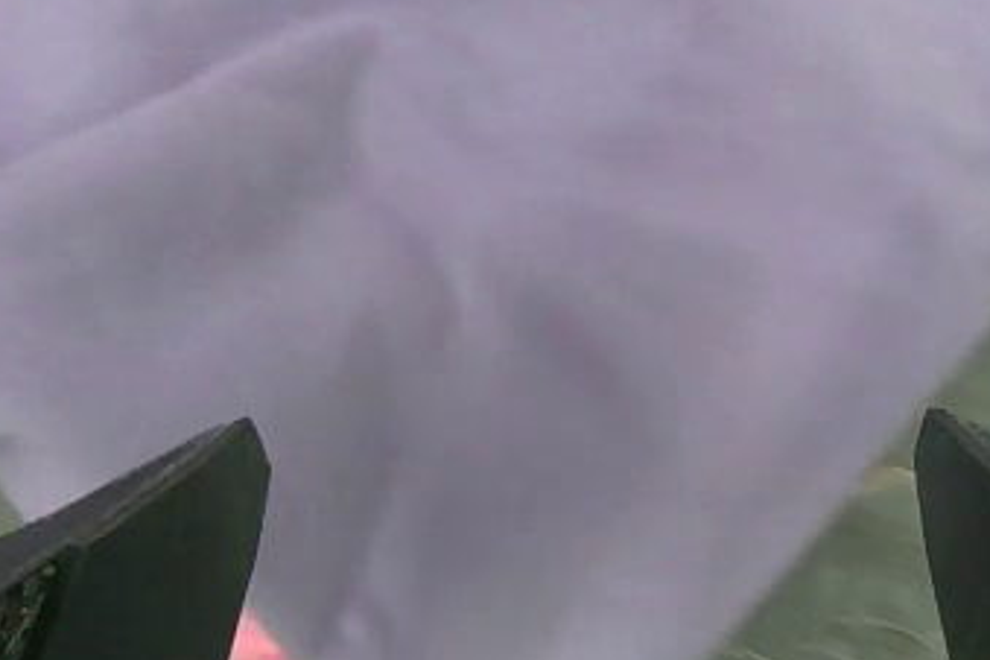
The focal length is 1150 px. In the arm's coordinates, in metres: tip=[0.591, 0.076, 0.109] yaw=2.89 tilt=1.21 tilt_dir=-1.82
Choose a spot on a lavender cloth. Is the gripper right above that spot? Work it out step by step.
Lavender cloth: pixel (562, 42)
Spot straight below the gripper: (595, 514)
Gap right in the image ~ -0.005 m
Gap up in the image ~ 0.080 m
Image right, in the arm's axes = (cos(yaw), sin(yaw)) = (cos(2.89), sin(2.89)) = (-0.969, 0.249)
Image up, in the arm's axes = (-sin(yaw), cos(yaw)) = (-0.249, -0.969)
Move = gap right * image right + gap up * image up = -0.005 * (-0.969, 0.249) + 0.080 * (-0.249, -0.969) = (-0.015, -0.079) m
New position = tip + move = (0.591, 0.076) + (-0.015, -0.079) = (0.576, -0.003) m
Length of the move = sqrt((-0.015)**2 + (-0.079)**2) = 0.080 m
Lined up (within 0.02 m)? 0.080 >= 0.02, so no
